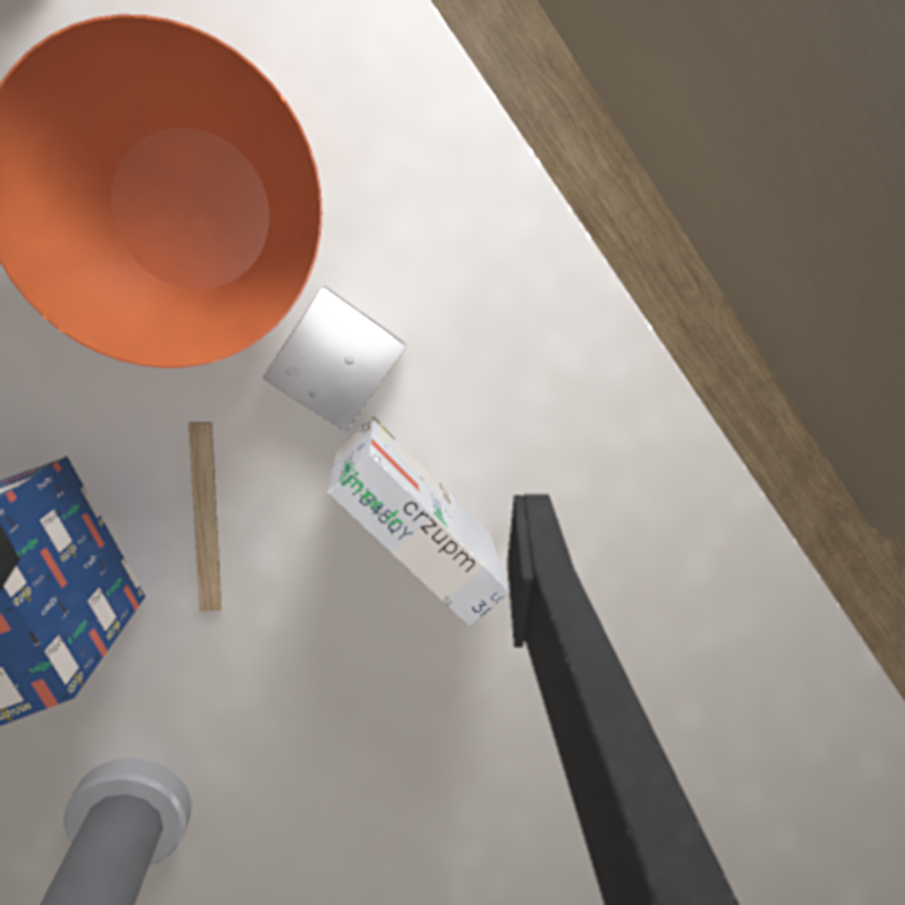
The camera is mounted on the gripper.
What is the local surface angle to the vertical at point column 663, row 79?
0°.
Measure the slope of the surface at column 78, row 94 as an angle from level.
61°.
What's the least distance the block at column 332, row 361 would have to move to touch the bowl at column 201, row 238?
2.3 cm.
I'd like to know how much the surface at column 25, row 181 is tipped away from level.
65°.
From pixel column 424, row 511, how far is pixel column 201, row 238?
22.2 cm.
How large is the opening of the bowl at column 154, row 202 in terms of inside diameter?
17.1 cm.
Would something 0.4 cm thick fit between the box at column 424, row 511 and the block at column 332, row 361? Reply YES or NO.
YES.
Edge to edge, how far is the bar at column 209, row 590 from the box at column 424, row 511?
8.5 cm.
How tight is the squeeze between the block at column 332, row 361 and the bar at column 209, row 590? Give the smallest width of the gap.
5.2 cm.
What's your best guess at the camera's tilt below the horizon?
73°.
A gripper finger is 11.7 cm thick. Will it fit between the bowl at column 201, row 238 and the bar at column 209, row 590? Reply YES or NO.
NO.
